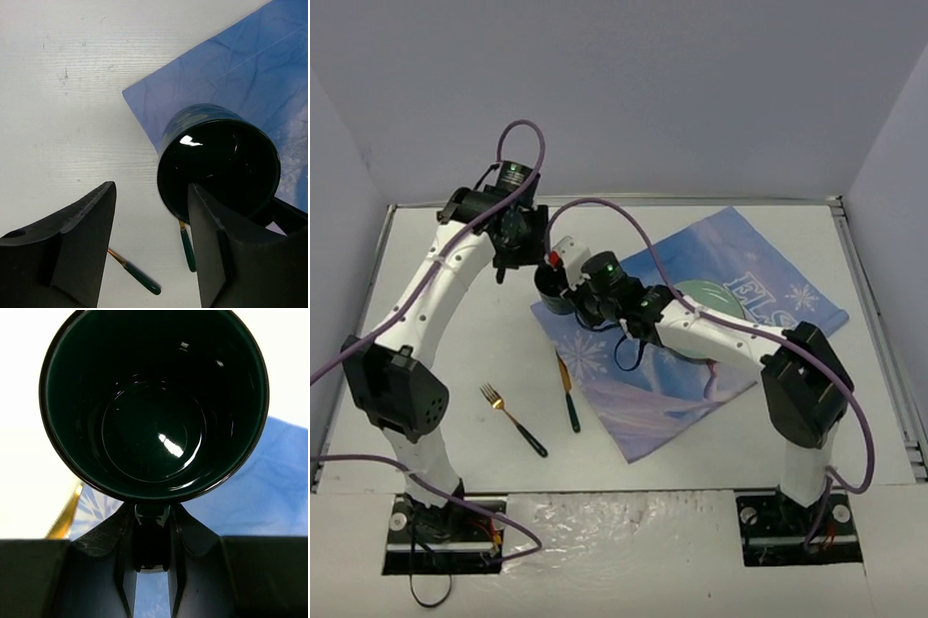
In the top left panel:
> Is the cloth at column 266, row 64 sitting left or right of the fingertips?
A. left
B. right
B.
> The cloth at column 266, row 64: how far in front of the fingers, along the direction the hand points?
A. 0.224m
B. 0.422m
A.
